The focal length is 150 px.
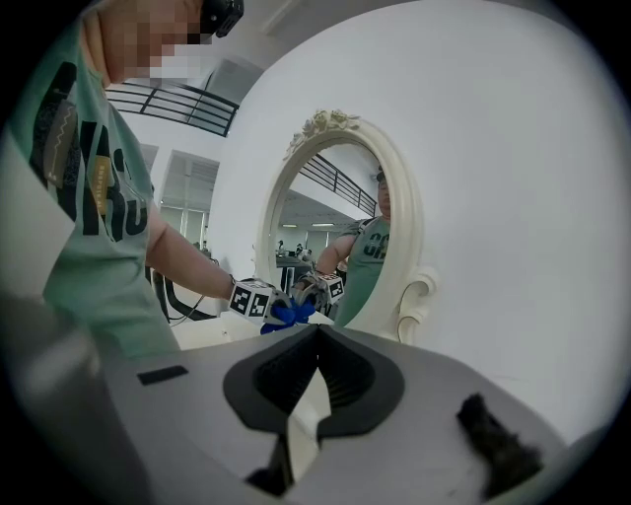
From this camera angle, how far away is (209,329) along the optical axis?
52.9 centimetres

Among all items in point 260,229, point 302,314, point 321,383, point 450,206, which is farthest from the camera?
point 260,229

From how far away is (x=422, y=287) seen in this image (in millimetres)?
201

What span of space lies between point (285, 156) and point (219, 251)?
117.3cm

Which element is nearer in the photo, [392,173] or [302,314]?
[392,173]

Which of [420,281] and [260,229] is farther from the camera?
[260,229]

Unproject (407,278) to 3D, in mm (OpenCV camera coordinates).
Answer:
(144, 43, 215)

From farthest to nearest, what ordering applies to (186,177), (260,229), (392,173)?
(186,177), (260,229), (392,173)

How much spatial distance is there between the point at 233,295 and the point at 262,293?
68 millimetres

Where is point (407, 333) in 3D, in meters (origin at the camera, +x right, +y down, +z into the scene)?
(0.156, 0.142, 0.216)

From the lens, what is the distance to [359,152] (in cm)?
32.1

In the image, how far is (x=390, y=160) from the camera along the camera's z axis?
0.768ft

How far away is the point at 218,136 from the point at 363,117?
2.85 meters

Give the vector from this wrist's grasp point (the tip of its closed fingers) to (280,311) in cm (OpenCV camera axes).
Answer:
(-10.1, 12.0, 30.3)

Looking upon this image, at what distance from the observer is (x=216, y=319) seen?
618mm

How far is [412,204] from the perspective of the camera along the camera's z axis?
0.21 meters

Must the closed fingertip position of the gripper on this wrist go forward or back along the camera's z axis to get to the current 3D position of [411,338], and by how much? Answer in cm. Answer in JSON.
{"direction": "forward", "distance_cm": 10.4}

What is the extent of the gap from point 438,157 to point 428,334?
0.31 meters

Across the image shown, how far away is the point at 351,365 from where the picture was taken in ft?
0.22

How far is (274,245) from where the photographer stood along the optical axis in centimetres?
58.0

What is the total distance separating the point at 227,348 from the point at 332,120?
0.48m

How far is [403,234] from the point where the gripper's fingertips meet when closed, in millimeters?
203

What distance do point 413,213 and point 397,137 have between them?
177 millimetres

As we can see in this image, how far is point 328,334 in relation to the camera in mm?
89

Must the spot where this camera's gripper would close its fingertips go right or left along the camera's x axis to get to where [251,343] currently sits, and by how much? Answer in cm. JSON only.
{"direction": "left", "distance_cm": 3.0}

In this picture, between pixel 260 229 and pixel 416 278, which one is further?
pixel 260 229

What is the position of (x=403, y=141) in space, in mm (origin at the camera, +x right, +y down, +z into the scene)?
(173, -222, 234)
